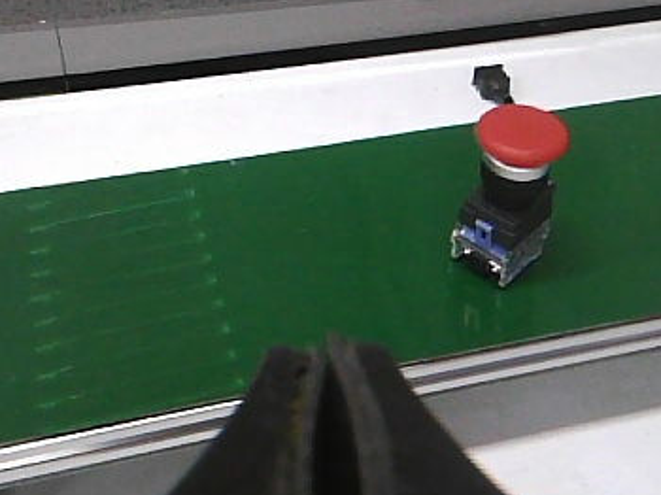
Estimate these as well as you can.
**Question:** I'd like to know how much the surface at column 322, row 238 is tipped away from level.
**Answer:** about 1 deg

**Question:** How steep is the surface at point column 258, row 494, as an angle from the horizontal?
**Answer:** about 35 deg

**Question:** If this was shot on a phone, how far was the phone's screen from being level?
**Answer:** about 45 deg

